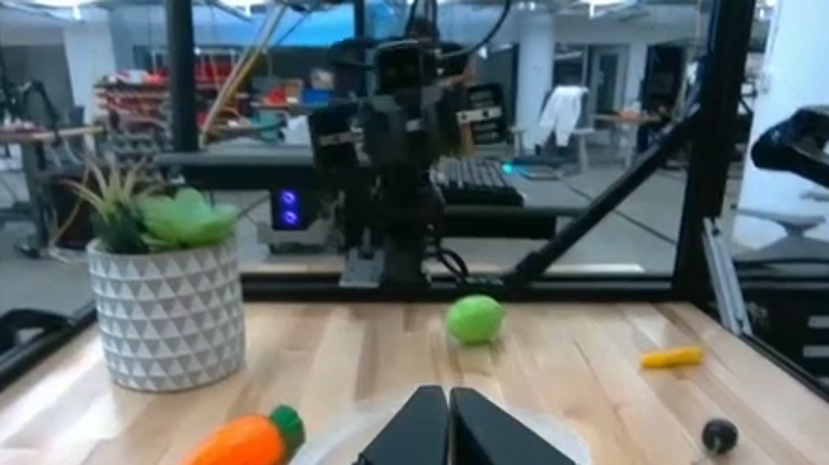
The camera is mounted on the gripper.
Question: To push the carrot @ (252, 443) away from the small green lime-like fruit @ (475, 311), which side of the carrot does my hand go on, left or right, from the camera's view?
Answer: Right.

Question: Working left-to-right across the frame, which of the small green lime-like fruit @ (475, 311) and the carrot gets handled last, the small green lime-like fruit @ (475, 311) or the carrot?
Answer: The small green lime-like fruit.

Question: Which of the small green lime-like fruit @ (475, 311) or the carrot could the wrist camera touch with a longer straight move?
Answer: The small green lime-like fruit.

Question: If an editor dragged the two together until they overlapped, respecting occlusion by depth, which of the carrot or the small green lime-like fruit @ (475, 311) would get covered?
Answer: The small green lime-like fruit.

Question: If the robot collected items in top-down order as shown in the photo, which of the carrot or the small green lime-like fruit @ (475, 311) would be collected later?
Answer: The carrot.

